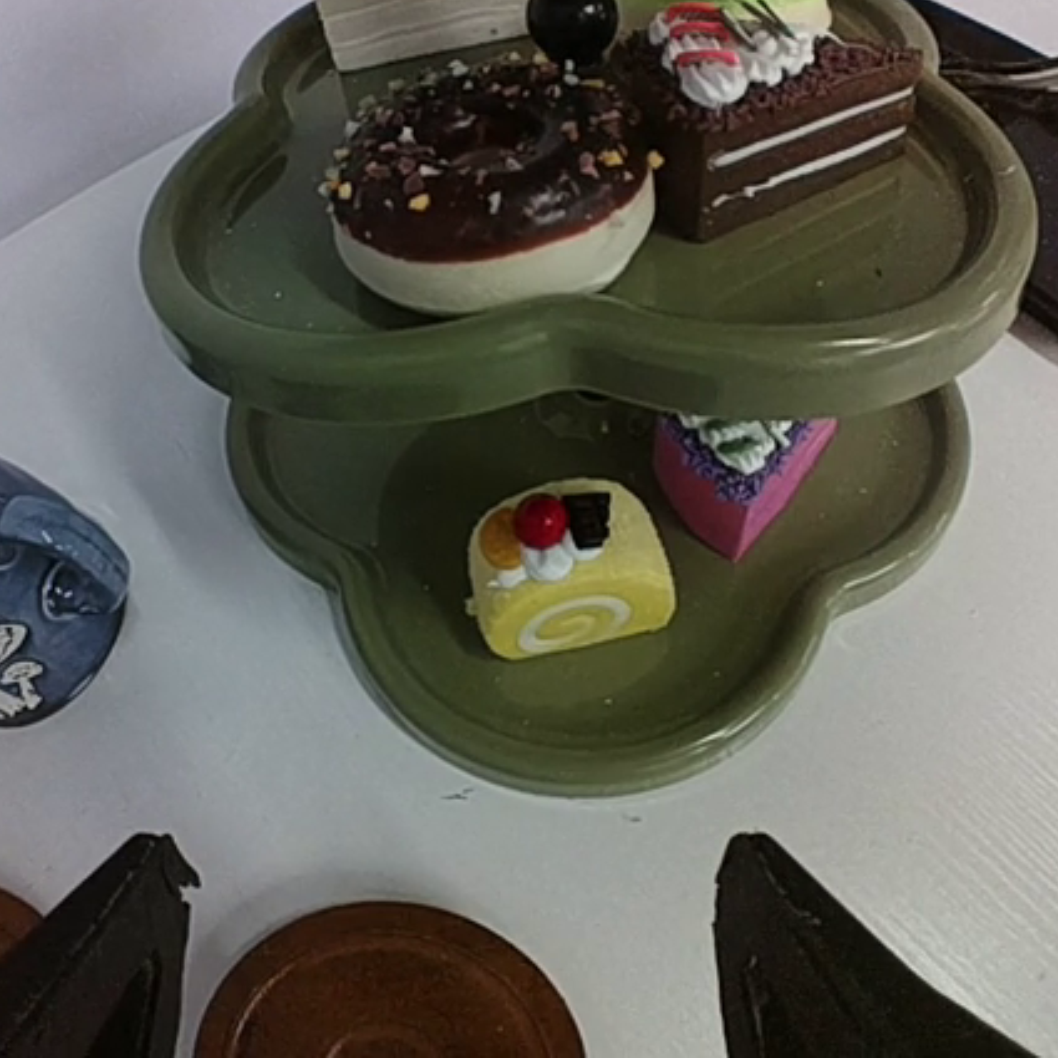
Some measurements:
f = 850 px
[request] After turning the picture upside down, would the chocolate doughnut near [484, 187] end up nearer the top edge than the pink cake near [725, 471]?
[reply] No.
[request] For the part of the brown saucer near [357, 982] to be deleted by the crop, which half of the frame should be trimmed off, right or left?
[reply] Left.
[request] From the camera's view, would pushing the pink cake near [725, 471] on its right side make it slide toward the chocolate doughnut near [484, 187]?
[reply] Yes.
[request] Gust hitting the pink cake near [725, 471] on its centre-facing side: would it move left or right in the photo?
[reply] Right.
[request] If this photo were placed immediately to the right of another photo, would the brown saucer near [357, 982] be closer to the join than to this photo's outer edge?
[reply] Yes.
